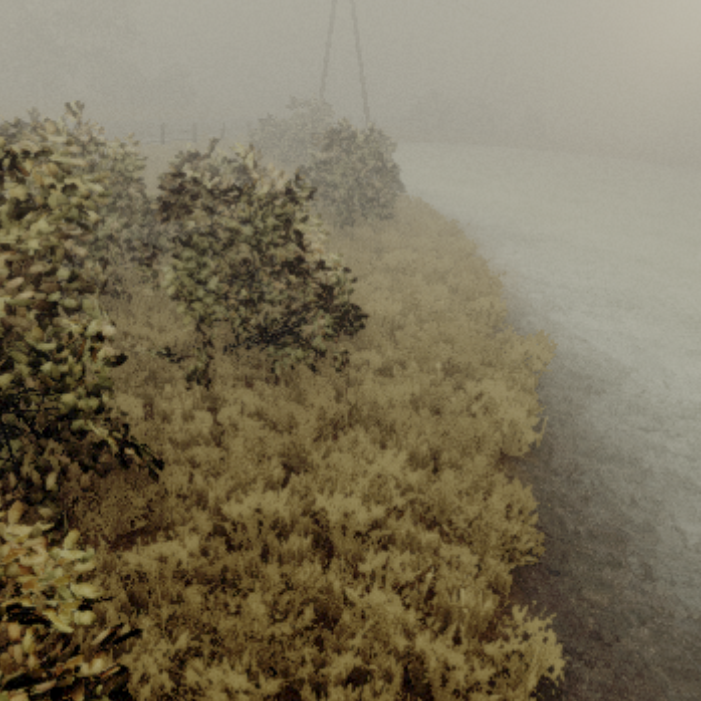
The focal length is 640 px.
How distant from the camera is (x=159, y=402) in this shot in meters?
7.67

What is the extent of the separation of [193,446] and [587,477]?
4.65 m

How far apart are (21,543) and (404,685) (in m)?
3.13

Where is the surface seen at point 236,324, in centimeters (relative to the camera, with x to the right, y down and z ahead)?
(-146, -37, 813)

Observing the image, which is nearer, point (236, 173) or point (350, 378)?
point (350, 378)

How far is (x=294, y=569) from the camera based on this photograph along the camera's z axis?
5.67 m

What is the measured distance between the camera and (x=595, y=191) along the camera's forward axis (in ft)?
112

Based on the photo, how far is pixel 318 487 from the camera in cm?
655

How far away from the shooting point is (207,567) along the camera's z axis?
536 cm

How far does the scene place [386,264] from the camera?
1482 cm

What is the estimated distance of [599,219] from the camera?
26.1 metres

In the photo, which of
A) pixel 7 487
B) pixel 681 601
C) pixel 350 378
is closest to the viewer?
pixel 7 487

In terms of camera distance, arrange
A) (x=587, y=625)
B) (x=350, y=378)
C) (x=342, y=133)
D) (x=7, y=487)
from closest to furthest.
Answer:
(x=7, y=487) < (x=587, y=625) < (x=350, y=378) < (x=342, y=133)

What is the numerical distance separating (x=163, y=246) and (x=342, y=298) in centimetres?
531

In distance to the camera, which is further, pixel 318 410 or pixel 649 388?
pixel 649 388

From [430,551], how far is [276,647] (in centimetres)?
198

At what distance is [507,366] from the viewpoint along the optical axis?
32.3 feet

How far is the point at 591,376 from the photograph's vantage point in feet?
35.6

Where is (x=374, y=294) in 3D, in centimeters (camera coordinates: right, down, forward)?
(44, -112, 1201)

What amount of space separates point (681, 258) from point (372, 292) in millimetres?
13292

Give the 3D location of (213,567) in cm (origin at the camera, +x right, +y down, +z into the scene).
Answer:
(-112, 172, 549)

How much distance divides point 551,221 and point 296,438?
19.5 m
